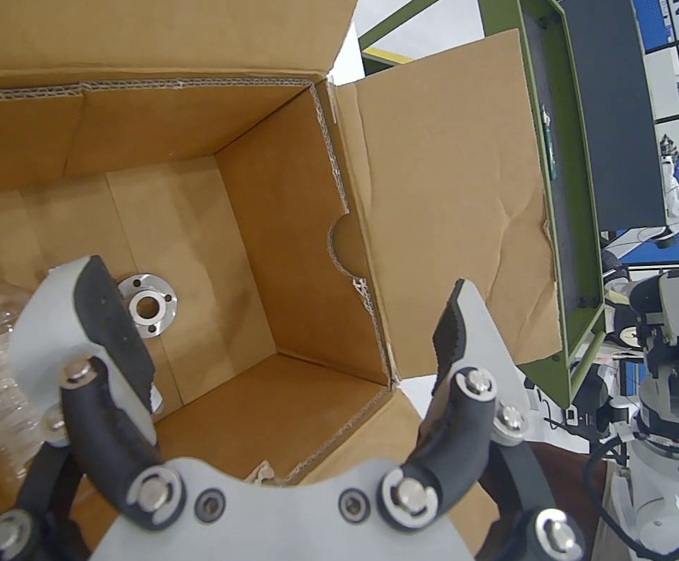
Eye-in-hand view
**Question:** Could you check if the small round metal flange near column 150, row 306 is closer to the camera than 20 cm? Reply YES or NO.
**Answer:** NO.

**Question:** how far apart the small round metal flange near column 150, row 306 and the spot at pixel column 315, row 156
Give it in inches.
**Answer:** The actual distance between the small round metal flange near column 150, row 306 and the spot at pixel column 315, row 156 is close to 6.7 in.

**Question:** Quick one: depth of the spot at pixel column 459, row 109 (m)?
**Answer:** The spot at pixel column 459, row 109 has a depth from the camera of 0.219 m.

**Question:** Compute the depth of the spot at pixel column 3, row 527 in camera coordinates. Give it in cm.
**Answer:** The spot at pixel column 3, row 527 sits 5.6 cm from the camera.

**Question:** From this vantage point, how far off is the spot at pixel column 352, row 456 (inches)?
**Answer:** The spot at pixel column 352, row 456 appears at a camera distance of 9.1 in.

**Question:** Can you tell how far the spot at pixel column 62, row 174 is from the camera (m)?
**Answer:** The depth of the spot at pixel column 62, row 174 is 0.199 m.

